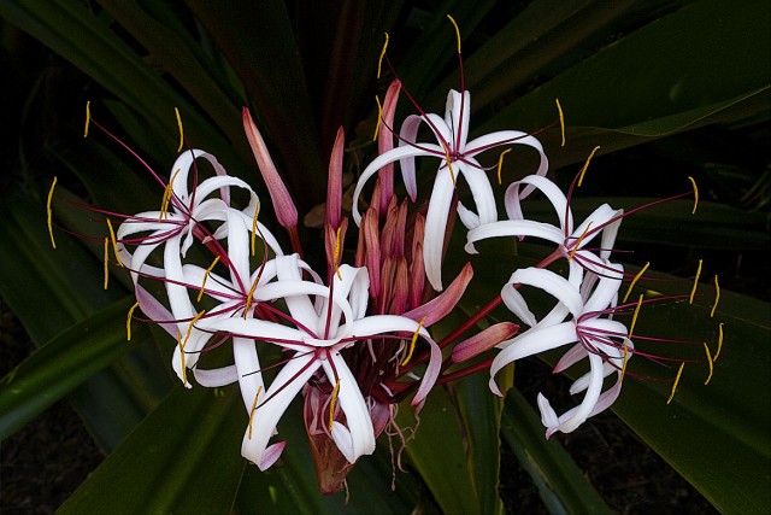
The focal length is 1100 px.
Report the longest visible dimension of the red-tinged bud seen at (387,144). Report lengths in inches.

2.9

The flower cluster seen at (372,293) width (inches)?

10.8

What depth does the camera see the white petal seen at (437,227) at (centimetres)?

59.1

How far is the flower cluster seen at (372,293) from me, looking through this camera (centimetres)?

59.8

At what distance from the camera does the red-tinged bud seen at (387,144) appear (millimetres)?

636

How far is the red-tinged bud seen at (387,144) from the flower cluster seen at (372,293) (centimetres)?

9.3

